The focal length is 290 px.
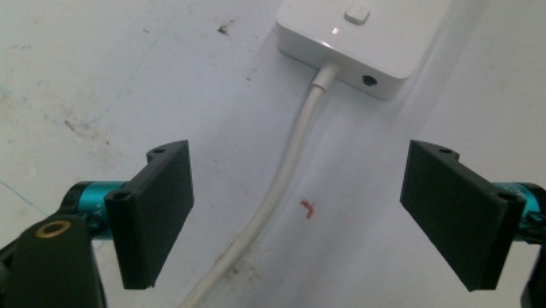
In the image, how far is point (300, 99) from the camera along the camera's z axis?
0.628 ft

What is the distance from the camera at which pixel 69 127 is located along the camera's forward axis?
20.3 centimetres

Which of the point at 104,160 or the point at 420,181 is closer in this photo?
the point at 420,181

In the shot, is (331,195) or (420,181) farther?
(331,195)

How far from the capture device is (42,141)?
203mm

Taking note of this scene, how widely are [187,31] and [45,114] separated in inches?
4.61

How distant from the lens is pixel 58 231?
6.4 cm

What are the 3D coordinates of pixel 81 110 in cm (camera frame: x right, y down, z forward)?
(-13.5, -3.1, 20.5)

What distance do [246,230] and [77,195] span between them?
0.352ft

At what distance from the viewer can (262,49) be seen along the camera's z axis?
202 millimetres

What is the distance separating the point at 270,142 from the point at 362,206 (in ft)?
0.222

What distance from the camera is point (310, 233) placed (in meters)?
0.172

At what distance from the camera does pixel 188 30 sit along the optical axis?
211 mm

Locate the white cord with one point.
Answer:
(276, 189)

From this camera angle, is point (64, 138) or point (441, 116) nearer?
point (441, 116)

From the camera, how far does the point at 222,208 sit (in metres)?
0.180

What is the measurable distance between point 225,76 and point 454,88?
148mm

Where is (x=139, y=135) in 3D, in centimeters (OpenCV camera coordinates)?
(-9.0, -1.2, 19.7)
